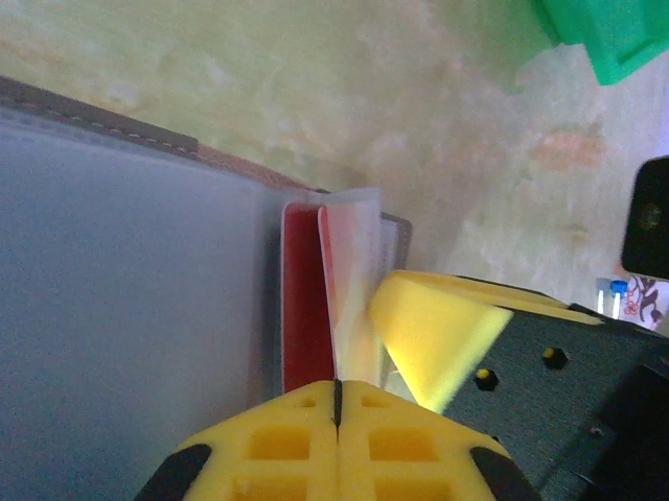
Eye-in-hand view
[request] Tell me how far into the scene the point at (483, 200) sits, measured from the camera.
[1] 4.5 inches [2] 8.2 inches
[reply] 2
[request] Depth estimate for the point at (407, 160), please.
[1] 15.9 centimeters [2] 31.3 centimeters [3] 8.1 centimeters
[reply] 1
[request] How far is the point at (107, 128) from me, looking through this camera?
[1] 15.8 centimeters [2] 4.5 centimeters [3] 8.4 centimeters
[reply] 3
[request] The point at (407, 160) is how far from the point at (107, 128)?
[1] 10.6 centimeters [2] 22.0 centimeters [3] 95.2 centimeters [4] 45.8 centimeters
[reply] 1
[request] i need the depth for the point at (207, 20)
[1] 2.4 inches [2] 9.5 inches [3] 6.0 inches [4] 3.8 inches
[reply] 4
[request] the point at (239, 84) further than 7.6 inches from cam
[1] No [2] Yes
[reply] 1
